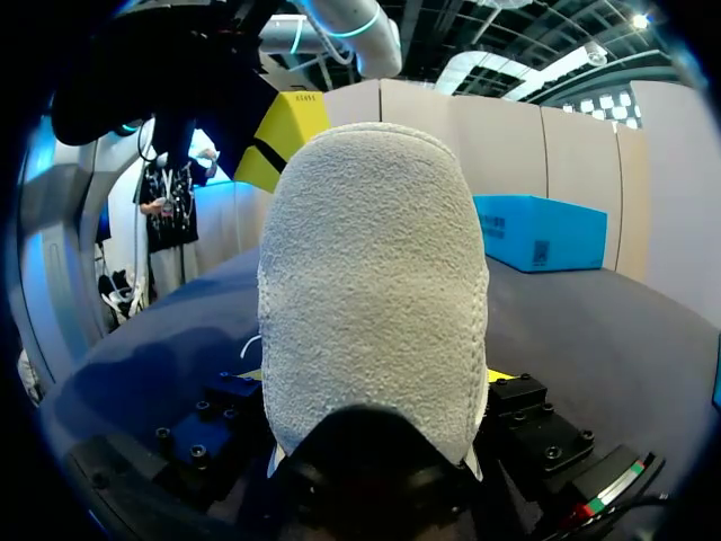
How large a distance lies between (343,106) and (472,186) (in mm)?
1207

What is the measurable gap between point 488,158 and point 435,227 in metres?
1.990

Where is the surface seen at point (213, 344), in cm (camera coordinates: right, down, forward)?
(-15.3, 6.3, 17.9)

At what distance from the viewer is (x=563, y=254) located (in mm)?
368

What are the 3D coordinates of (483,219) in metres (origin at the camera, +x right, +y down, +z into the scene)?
(0.255, -0.137, 0.510)

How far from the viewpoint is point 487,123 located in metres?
1.480

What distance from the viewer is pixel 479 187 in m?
1.678

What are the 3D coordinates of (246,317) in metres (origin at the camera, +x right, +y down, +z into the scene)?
(-0.147, 0.045, 0.238)

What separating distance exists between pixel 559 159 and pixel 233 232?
2878 millimetres

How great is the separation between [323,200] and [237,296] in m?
0.301

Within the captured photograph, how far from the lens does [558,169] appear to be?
1.407 metres

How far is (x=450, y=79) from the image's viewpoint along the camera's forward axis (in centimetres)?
298.3

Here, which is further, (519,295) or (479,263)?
(519,295)

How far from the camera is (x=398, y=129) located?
6.3 cm

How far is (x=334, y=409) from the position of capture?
5.2 centimetres

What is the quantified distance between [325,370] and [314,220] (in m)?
0.039

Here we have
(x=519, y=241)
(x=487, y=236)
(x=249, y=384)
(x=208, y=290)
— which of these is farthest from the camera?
(x=487, y=236)

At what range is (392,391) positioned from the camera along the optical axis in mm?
52

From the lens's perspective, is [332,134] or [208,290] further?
[208,290]

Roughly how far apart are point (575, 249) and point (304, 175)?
0.536m

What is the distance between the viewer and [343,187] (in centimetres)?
5.9

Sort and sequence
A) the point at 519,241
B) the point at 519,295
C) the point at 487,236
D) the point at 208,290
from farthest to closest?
1. the point at 487,236
2. the point at 519,241
3. the point at 208,290
4. the point at 519,295

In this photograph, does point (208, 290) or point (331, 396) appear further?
point (208, 290)
